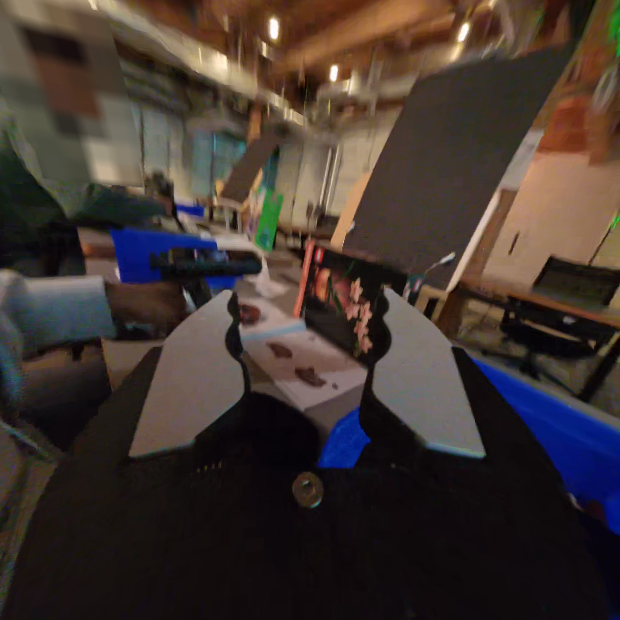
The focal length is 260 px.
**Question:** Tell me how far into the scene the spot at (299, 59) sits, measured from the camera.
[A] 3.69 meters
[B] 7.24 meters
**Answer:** [A] 3.69 meters

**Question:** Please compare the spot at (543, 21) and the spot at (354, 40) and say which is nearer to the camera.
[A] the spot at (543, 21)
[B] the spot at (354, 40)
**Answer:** [A] the spot at (543, 21)

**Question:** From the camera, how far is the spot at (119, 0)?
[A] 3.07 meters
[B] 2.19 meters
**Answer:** [A] 3.07 meters

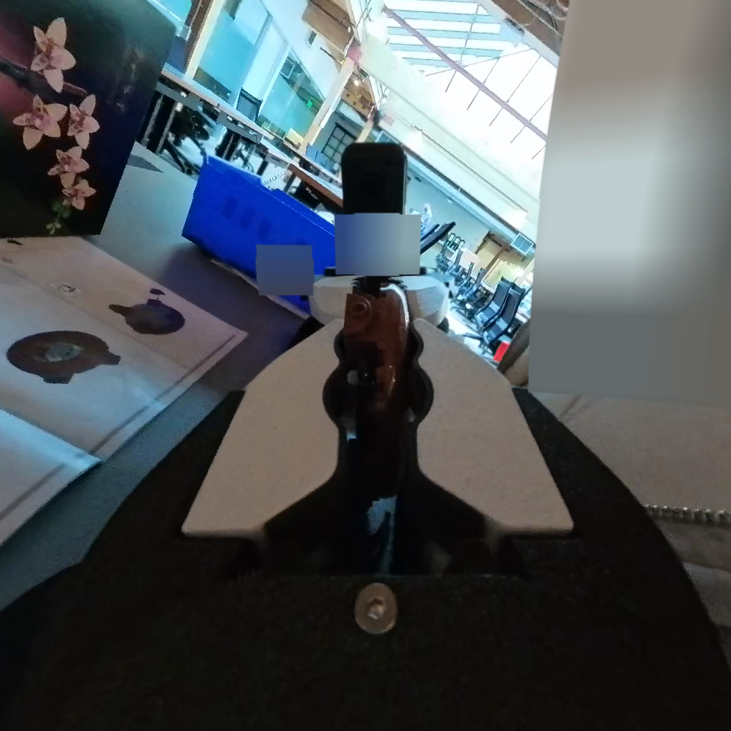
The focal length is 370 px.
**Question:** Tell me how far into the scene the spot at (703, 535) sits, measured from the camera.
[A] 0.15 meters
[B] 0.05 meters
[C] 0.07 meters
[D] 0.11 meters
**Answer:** [A] 0.15 meters

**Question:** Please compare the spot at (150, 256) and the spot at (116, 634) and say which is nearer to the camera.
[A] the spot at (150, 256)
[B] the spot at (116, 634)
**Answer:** [B] the spot at (116, 634)

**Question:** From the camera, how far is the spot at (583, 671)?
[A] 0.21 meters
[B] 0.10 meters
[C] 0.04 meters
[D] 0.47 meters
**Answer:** [C] 0.04 meters

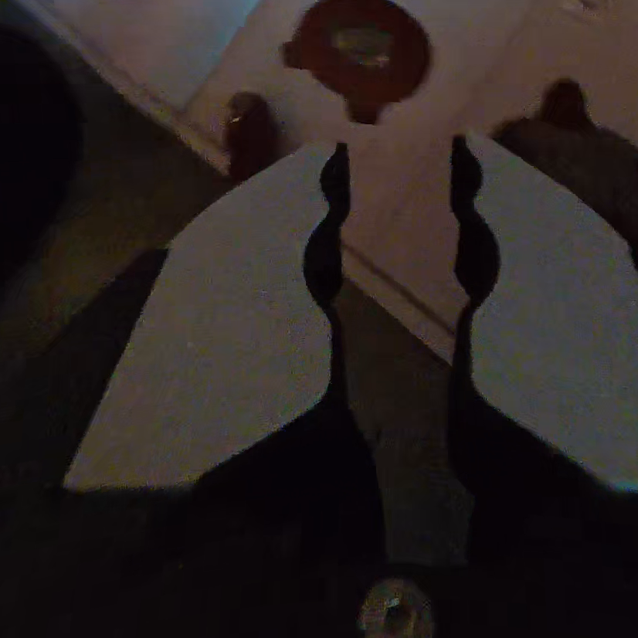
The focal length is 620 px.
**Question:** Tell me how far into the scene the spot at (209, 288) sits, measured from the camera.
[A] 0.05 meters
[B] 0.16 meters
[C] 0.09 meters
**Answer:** [C] 0.09 meters

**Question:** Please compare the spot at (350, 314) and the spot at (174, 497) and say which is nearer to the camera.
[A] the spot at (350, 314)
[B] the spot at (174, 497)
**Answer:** [B] the spot at (174, 497)

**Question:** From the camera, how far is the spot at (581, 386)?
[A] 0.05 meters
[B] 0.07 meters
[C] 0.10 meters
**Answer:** [B] 0.07 meters

